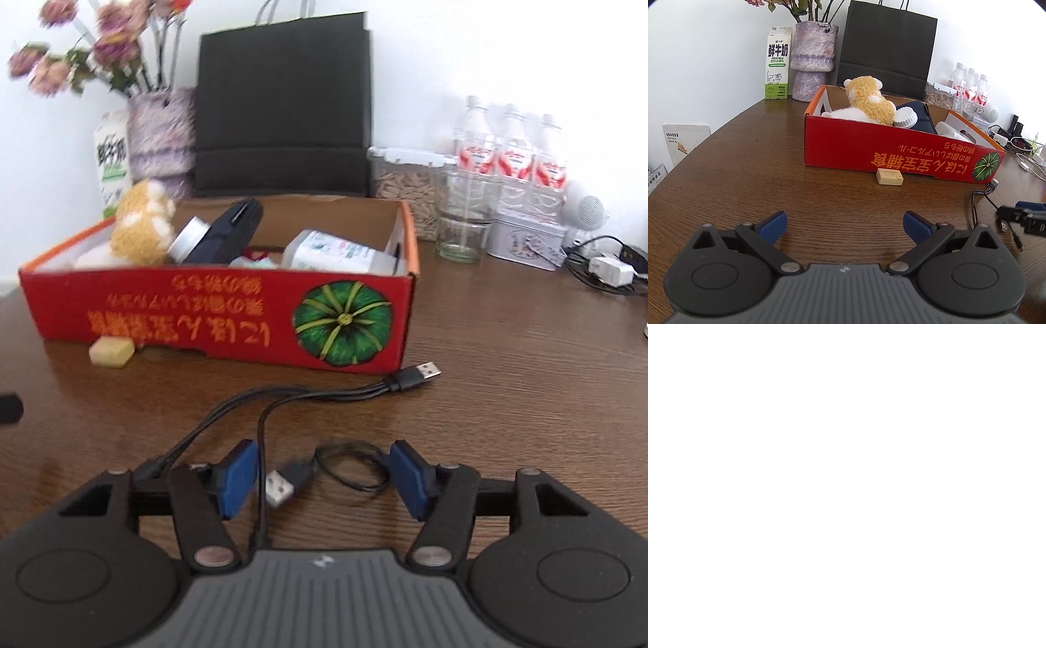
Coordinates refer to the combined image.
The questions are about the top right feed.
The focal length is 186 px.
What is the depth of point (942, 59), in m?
0.514
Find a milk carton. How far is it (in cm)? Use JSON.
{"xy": [777, 62], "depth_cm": 46.0}
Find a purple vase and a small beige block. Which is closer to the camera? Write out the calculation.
Purple vase: pixel (813, 59), depth ≈ 43.7 cm
Small beige block: pixel (890, 176), depth ≈ 22.9 cm
Compare the depths: 22.9 < 43.7
Closer: small beige block
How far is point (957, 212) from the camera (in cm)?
20.2
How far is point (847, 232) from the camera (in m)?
0.165
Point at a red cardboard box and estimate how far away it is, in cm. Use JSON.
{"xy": [871, 149], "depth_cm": 22.7}
